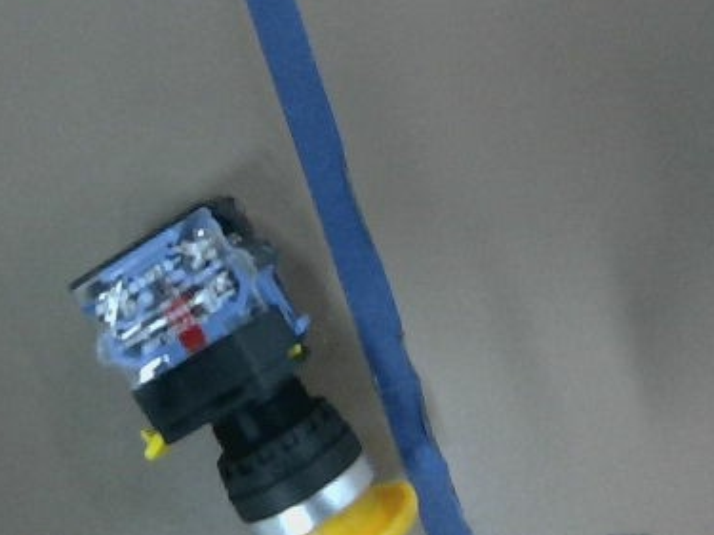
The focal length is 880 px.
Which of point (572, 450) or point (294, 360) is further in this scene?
point (572, 450)

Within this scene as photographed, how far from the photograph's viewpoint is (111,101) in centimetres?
19.1

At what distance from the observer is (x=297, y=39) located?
0.612 feet

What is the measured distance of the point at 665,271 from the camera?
0.191m

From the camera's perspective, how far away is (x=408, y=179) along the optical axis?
19.1 centimetres

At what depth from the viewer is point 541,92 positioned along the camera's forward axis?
18.6cm

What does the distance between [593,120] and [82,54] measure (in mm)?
110

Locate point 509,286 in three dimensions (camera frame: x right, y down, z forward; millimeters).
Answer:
(32, 4, 193)

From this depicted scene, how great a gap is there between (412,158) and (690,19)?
0.200ft

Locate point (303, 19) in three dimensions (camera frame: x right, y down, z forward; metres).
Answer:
(-0.011, -0.052, 0.186)

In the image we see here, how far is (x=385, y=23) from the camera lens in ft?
0.608

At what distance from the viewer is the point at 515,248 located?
7.55 inches

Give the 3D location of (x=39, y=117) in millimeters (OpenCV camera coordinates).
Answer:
(-71, -34, 192)

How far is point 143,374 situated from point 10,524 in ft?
0.231

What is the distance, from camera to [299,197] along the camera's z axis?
7.58 inches

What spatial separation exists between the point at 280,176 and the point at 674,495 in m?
0.109

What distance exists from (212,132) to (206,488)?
0.083 metres

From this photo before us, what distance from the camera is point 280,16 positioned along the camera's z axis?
0.610 feet

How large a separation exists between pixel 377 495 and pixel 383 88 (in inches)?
3.33

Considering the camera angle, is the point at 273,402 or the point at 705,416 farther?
the point at 705,416

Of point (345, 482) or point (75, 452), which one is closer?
point (345, 482)
